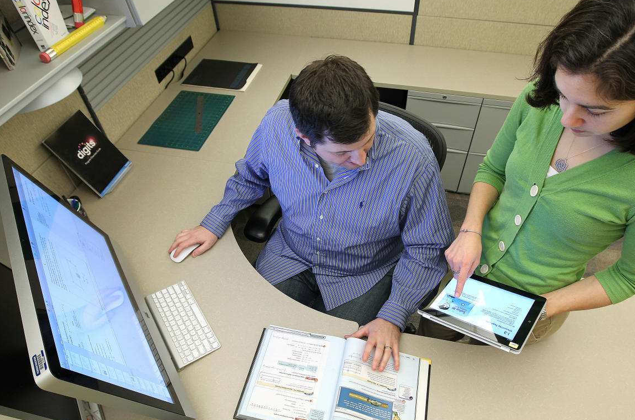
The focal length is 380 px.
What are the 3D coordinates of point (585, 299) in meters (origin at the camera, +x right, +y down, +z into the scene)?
(0.61, 0.20, 0.86)

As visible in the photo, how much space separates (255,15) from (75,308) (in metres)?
1.99

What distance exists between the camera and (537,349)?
95 cm

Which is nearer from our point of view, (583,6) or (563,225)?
(583,6)

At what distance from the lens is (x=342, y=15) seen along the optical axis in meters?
2.11

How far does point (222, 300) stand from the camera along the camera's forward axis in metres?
1.08

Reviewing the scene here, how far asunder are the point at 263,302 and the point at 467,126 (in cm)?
146

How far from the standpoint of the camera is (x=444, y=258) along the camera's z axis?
1139 mm

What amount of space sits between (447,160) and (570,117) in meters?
1.53

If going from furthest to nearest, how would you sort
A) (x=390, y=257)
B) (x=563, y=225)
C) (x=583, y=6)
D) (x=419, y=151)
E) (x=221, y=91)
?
(x=221, y=91) → (x=390, y=257) → (x=419, y=151) → (x=563, y=225) → (x=583, y=6)

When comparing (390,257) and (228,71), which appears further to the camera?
(228,71)

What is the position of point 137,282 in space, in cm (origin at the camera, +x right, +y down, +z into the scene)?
(-52, 21, 112)

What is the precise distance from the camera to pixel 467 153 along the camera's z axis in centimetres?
211

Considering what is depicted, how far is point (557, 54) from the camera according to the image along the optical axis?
67 centimetres

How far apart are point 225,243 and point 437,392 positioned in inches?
29.0

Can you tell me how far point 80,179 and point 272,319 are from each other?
0.92 m

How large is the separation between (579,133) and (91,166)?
1436 mm

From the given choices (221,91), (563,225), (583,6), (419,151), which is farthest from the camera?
(221,91)

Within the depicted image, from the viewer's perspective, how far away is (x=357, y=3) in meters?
2.05

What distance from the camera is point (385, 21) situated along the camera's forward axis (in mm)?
2080

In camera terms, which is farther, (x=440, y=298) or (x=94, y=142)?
(x=94, y=142)

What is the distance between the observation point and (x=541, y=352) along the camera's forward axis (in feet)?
3.10

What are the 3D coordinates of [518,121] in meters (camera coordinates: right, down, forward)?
(0.50, -0.22, 0.94)
